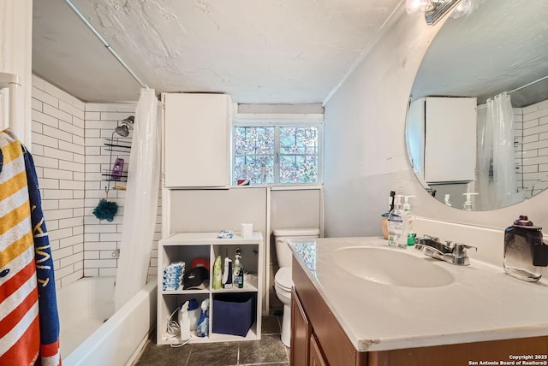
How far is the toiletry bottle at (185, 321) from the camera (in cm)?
173.7
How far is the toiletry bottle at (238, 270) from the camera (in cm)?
180.7
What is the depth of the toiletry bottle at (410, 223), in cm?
93.3
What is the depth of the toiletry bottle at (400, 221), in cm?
92.7
